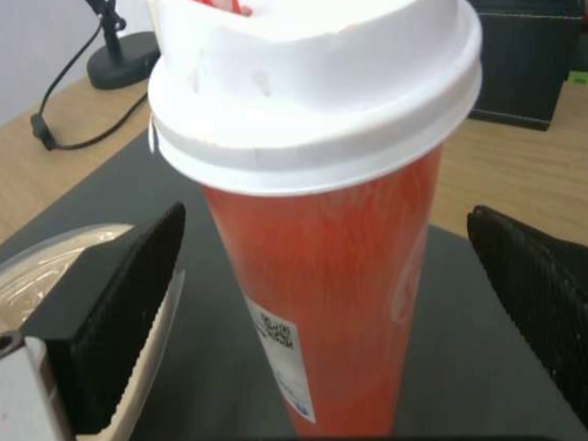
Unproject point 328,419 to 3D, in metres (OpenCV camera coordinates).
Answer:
(0.014, 0.060, 0.137)

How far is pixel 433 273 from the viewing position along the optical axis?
266mm

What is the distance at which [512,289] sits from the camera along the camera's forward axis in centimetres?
9.9

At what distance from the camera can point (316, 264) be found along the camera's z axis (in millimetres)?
84

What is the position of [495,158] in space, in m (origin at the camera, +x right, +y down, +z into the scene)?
(0.206, -0.048, 0.340)

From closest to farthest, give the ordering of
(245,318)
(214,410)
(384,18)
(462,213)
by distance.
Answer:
(384,18), (214,410), (245,318), (462,213)

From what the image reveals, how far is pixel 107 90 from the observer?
58.0cm

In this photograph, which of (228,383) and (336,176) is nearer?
(336,176)

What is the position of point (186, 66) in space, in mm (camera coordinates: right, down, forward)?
(-23, -24, 71)

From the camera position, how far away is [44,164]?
17.88 inches

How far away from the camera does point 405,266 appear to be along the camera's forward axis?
0.099m

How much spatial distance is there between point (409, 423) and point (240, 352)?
12.0 centimetres

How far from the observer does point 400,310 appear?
0.364 feet

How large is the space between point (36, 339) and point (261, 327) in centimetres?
6.4

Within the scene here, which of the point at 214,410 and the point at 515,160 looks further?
the point at 515,160

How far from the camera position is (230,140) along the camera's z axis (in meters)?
0.064

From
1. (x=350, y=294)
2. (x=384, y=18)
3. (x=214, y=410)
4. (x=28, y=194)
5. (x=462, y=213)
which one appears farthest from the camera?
(x=28, y=194)

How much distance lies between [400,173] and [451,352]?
0.189 meters

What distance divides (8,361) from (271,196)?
0.056 meters

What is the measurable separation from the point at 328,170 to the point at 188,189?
33.7 cm

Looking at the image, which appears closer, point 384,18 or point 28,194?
point 384,18

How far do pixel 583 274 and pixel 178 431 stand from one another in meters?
0.222

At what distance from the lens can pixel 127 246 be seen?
9.3cm
